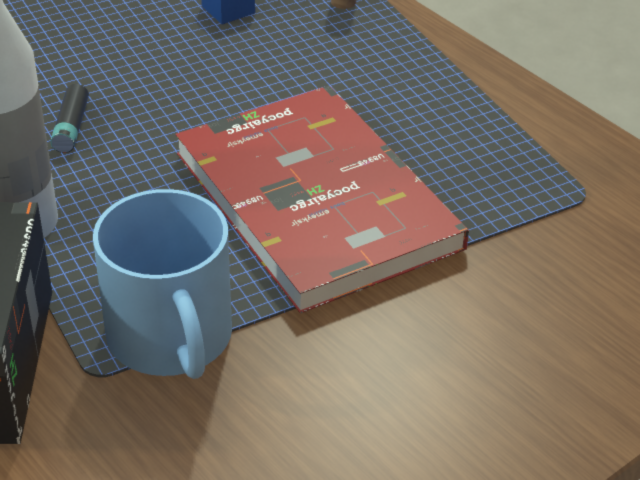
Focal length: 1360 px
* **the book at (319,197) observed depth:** 0.965 m
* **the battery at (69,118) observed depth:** 1.032 m
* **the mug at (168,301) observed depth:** 0.818 m
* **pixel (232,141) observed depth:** 1.012 m
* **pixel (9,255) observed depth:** 0.824 m
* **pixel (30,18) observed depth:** 1.167 m
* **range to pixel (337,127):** 1.027 m
